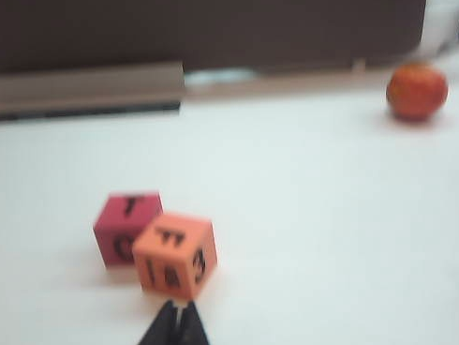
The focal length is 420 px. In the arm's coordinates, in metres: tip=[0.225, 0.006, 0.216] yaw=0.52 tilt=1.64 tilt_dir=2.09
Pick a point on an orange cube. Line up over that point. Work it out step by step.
Orange cube: pixel (177, 255)
Where the gripper would land: below the image
Gap right in the image: about -0.043 m
Gap up in the image: about 0.191 m
Image right, in the arm's axes = (cos(yaw), sin(yaw)) = (cos(0.52), sin(0.52)) = (0.868, 0.497)
Image up, in the arm's axes = (-sin(yaw), cos(yaw)) = (-0.497, 0.868)
Move = gap right * image right + gap up * image up = -0.043 * (0.868, 0.497) + 0.191 * (-0.497, 0.868) = (-0.132, 0.144) m
Target = tip + move = (0.225, 0.006) + (-0.132, 0.144) = (0.093, 0.150) m
Length of the move = sqrt((-0.132)^2 + 0.144^2) = 0.195 m
Lined up before moving (within 0.02 m)? 0.195 >= 0.02, so no
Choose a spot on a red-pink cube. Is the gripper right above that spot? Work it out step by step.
Red-pink cube: pixel (125, 228)
Where the gripper would land: below the image
Gap right in the image: about -0.094 m
Gap up in the image: about 0.232 m
Image right, in the arm's axes = (cos(yaw), sin(yaw)) = (cos(0.52), sin(0.52)) = (0.868, 0.497)
Image up, in the arm's axes = (-sin(yaw), cos(yaw)) = (-0.497, 0.868)
Move = gap right * image right + gap up * image up = -0.094 * (0.868, 0.497) + 0.232 * (-0.497, 0.868) = (-0.197, 0.155) m
Target = tip + move = (0.225, 0.006) + (-0.197, 0.155) = (0.028, 0.161) m
Length of the move = sqrt((-0.197)^2 + 0.155^2) = 0.251 m
Lined up (within 0.02 m)? 0.251 >= 0.02, so no
